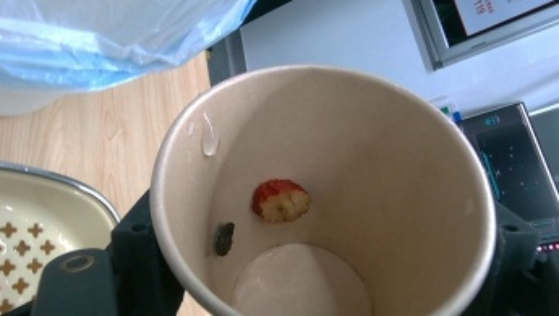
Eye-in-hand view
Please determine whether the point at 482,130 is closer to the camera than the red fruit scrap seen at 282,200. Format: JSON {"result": false}
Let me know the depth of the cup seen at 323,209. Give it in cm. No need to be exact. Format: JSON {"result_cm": 14}
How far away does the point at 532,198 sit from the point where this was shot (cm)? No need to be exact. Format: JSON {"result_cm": 144}
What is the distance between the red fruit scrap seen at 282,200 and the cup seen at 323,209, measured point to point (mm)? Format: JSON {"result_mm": 21}
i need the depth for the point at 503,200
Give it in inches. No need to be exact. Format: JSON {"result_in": 59}
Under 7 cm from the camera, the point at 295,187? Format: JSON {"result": false}
